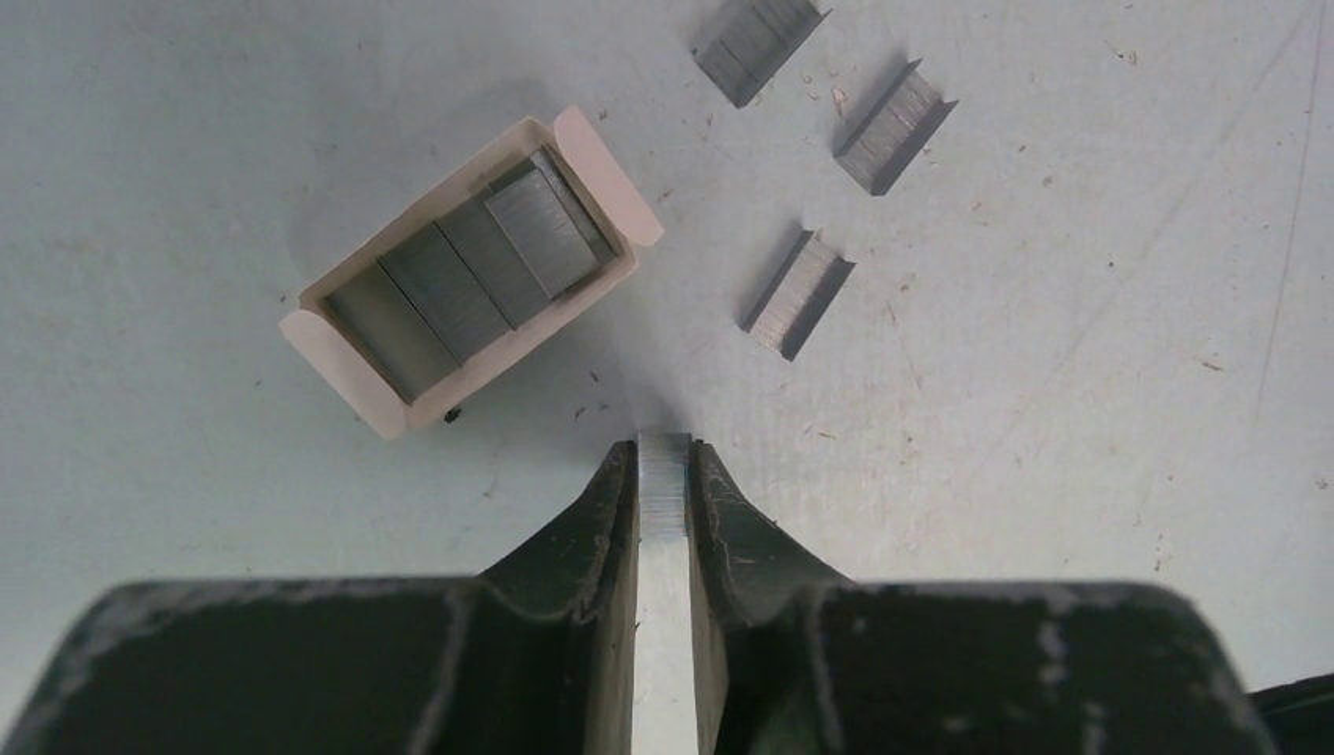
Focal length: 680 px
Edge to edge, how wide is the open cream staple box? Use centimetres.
Looks like 3.4cm.
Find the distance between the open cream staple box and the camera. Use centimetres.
It's roughly 12.5cm from the lens.
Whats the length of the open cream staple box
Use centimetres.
About 6.6cm.
